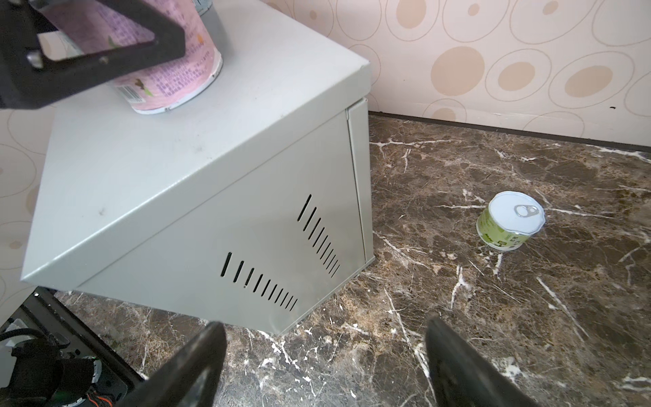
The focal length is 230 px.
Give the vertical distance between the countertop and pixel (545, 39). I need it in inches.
6.4 inches
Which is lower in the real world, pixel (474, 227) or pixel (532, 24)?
pixel (474, 227)
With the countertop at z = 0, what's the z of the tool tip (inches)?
12.8 inches
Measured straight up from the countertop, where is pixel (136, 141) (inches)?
13.9 inches
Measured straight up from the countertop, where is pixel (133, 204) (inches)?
13.9 inches
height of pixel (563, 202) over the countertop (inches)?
0.0 inches
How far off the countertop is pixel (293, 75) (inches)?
13.9 inches
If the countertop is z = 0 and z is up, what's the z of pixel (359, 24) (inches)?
7.4 inches
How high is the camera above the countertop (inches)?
16.9 inches
